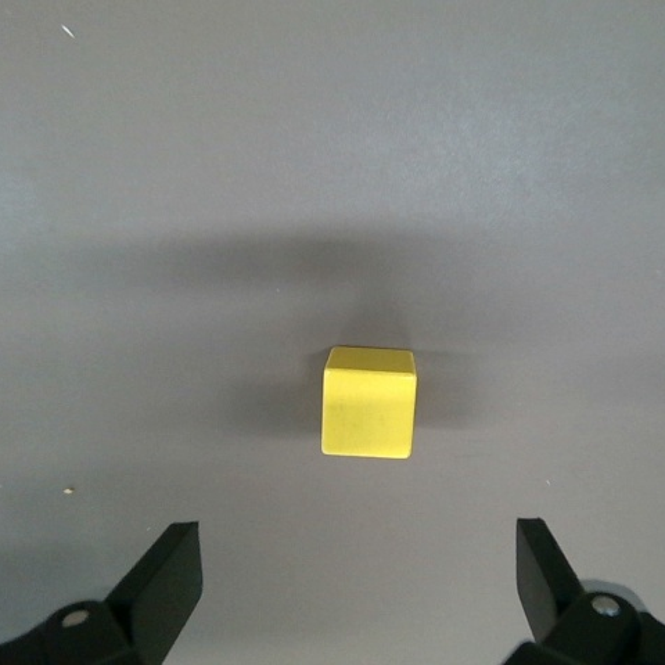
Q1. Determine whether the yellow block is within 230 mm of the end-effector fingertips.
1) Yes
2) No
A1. 1

